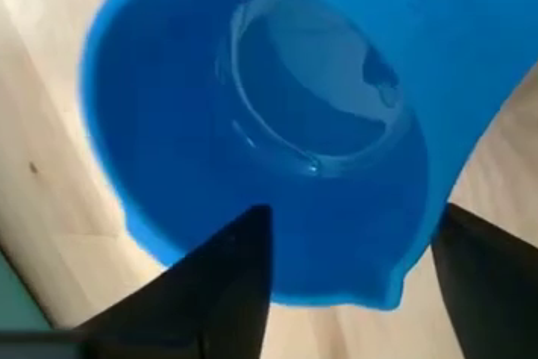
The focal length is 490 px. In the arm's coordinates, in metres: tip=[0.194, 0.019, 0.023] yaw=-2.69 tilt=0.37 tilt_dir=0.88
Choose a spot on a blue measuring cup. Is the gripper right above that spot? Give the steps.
Blue measuring cup: at (275, 97)
Where the gripper would land: (364, 212)
Offset right in the picture ≈ -0.032 m
Offset up in the picture ≈ 0.016 m
Picture right, in the arm's axes = (cos(yaw), sin(yaw)) = (cos(-2.69), sin(-2.69)) = (-0.900, -0.436)
Picture up, in the arm's axes = (-sin(yaw), cos(yaw)) = (0.436, -0.900)
Move = offset right * picture right + offset up * picture up = -0.032 * (-0.900, -0.436) + 0.016 * (0.436, -0.900) = (0.036, 0.000) m
Goal = tip + move = (0.194, 0.019) + (0.036, 0.000) = (0.230, 0.019) m
Distance to move = sqrt(0.036^2 + 0.000^2) = 0.036 m
Lined up (within 0.02 m)? 0.036 >= 0.02, so no
